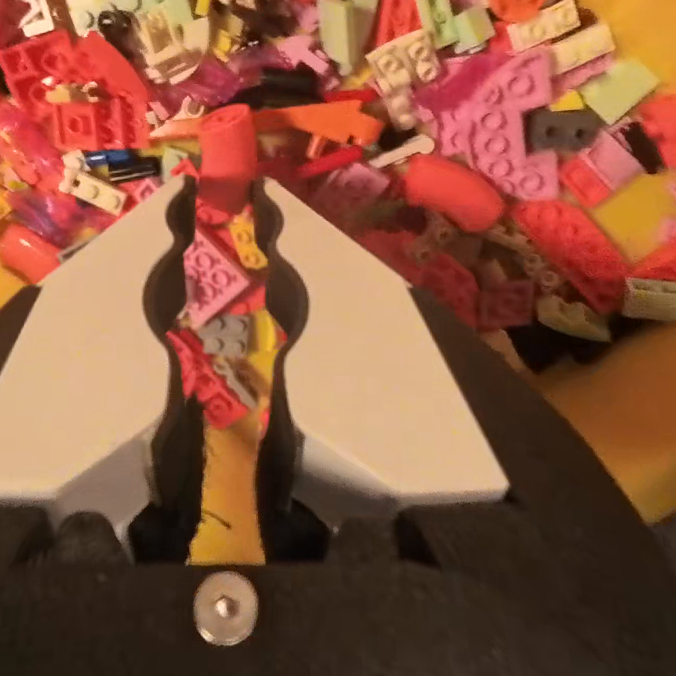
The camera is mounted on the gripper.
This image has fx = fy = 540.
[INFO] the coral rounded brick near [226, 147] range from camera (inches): 5
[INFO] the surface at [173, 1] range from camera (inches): 5
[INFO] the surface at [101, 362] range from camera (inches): 3
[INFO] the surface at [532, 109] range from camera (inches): 6
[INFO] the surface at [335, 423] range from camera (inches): 3
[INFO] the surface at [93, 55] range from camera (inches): 5
